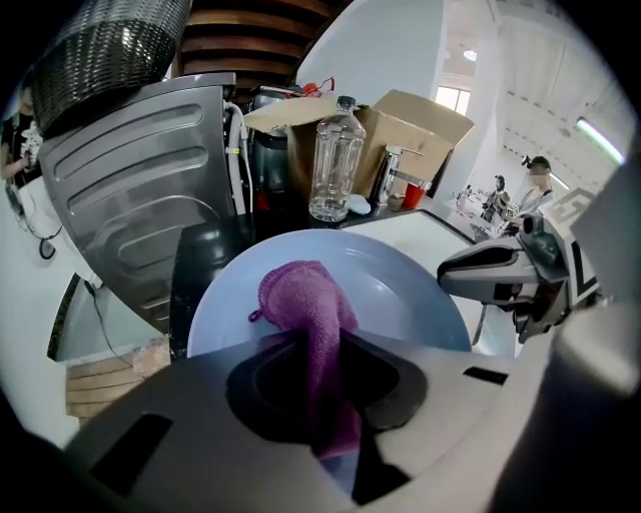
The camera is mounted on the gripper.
Input: Distance of the surface at column 310, row 198 from camera < 20 cm? Yes or no?
Output: No
Input: Relative to the camera, is the surface at column 333, row 189 farther off than the soft purple knitted cloth near column 299, row 300? Yes or no?
Output: Yes
Input: what depth is the surface at column 383, row 198 at
(in cm) A rough figure will do.
Output: Close to 42 cm.
